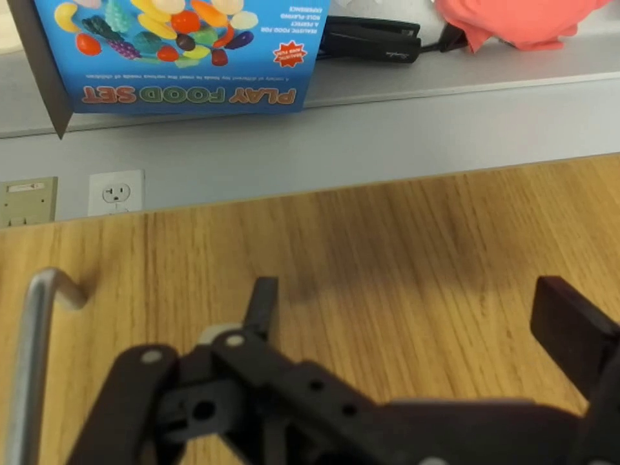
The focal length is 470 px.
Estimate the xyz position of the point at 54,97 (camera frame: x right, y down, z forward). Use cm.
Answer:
(-27.2, -14.4, 50.6)

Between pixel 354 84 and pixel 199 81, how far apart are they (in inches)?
10.40

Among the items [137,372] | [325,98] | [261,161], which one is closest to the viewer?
[137,372]

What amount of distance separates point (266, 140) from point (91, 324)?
52.5 cm

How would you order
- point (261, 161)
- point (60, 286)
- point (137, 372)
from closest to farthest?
point (137, 372)
point (60, 286)
point (261, 161)

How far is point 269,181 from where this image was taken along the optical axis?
24.94 inches

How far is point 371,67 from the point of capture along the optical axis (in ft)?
2.402

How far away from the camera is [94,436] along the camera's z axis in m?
0.085

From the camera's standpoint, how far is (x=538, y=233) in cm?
19.6

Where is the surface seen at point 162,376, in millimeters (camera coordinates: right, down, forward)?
(-31, 31, 101)

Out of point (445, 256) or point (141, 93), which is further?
point (141, 93)

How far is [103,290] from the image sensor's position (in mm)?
173

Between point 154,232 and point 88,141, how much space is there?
0.537 metres

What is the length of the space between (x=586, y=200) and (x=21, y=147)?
2.213 ft

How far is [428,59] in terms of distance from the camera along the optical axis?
751 mm

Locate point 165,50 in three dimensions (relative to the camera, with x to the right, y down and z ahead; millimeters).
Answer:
(-151, -189, 495)

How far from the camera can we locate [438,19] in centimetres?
72.3

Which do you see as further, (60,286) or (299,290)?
(299,290)

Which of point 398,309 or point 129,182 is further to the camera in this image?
point 129,182

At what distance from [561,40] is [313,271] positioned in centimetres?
81.4

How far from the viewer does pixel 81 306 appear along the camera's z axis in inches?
6.64

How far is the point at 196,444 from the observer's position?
0.488 ft

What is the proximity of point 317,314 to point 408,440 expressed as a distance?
0.098 meters
